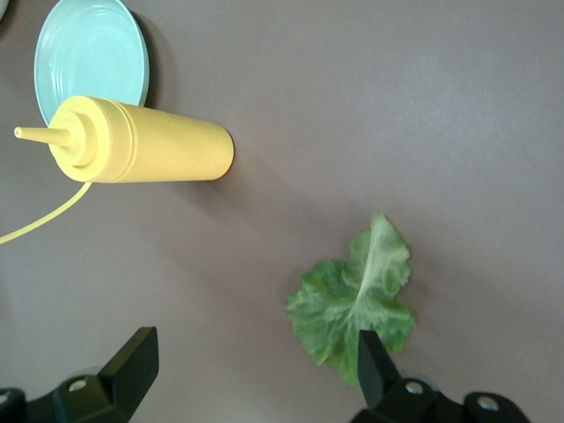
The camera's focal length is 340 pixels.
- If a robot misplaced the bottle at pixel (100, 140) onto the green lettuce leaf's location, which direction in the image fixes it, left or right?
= left
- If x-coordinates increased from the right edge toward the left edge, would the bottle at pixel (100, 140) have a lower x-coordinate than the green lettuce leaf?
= no
